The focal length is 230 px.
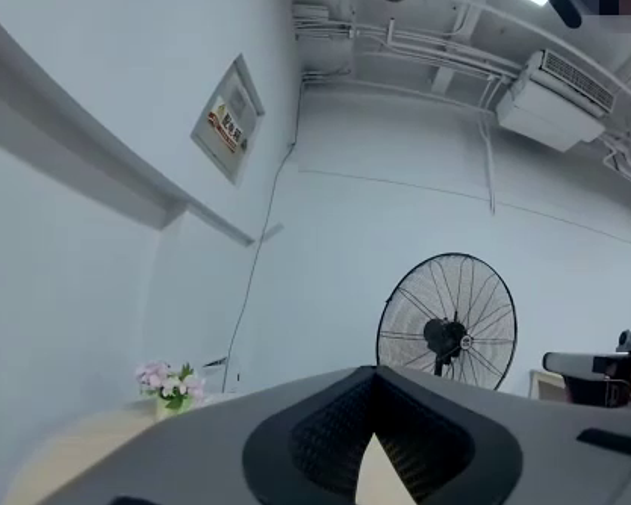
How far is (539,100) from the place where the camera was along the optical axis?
107.5 centimetres

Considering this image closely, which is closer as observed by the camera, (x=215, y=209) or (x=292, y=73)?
(x=215, y=209)

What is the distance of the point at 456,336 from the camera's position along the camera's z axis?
2.890 feet

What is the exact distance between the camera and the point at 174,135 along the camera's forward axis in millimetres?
796

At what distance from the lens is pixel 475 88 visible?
1639mm

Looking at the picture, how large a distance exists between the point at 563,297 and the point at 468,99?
221.2 cm

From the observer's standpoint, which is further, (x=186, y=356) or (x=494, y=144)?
(x=494, y=144)

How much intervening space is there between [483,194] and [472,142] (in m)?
0.557

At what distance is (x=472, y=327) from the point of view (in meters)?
0.863

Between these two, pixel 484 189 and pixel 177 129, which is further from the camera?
pixel 484 189

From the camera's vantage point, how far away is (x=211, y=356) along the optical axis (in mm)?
1305

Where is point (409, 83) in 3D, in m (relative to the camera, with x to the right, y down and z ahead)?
(0.842, -1.700, 1.817)

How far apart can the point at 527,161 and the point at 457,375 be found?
2208 millimetres

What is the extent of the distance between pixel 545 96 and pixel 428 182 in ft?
4.209

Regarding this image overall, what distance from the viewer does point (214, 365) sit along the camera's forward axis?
51.65 inches

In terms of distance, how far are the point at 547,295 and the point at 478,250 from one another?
0.800 meters

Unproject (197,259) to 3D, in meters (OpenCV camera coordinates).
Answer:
(-0.609, 0.034, 1.163)

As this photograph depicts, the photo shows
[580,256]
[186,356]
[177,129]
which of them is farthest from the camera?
[580,256]

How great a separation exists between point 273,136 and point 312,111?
658 mm

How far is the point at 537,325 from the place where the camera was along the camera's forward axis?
1262 millimetres

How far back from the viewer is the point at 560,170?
145.8cm

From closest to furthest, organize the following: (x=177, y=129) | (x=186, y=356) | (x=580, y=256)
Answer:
(x=177, y=129)
(x=186, y=356)
(x=580, y=256)

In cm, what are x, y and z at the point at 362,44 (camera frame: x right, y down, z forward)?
(29.3, -176.1, 150.0)
